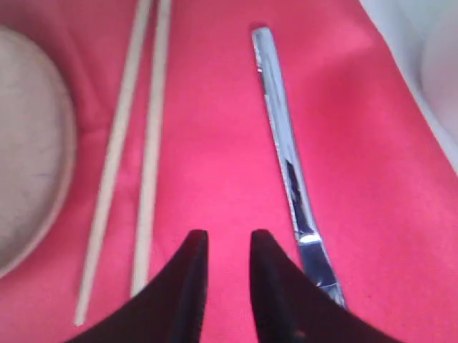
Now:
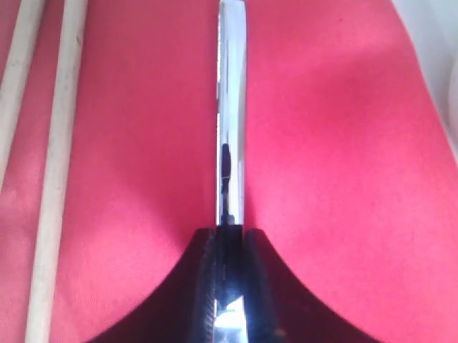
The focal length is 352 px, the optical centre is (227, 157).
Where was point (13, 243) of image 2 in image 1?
[124, 206]
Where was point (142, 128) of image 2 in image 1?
[201, 123]
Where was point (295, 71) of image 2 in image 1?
[303, 72]
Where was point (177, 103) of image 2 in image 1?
[223, 104]
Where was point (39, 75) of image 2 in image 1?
[134, 96]
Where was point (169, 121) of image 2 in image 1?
[219, 116]
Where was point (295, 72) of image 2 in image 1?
[304, 73]
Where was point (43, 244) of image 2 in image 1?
[143, 204]
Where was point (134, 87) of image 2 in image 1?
[194, 96]
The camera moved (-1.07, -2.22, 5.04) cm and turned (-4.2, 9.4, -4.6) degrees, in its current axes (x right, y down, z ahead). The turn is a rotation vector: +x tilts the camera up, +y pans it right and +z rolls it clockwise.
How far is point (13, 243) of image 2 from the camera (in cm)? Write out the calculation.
Match in image 1: (124, 206)
Lens distortion: small
Corrected for the turn = (124, 206) rotated by (4.2, -9.4, 4.6) degrees = (56, 171)
Shift in y = 171 - 243 = -72 px
Pixels from centre = 171 - 157 = 14 px
Depth = (focal length * move down - pixels from centre * move ahead) / shift = (352 * (-2.22) - 14 * 5.04) / (-72) = (-781.44 - 70.56) / (-72) = -852 / (-72) = 11.8 cm
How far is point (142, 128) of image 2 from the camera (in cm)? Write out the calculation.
Match in image 1: (201, 123)
Lens distortion: small
Corrected for the turn = (201, 123) rotated by (4.2, -9.4, 4.6) degrees = (145, 91)
Shift in y = 91 - 128 = -37 px
Pixels from centre = 91 - 157 = -66 px
Depth = (focal length * move down - pixels from centre * move ahead) / shift = (352 * (-2.22) - (-66) * 5.04) / (-37) = (-781.44 - (-332.64)) / (-37) = -448.8 / (-37) = 12.1 cm
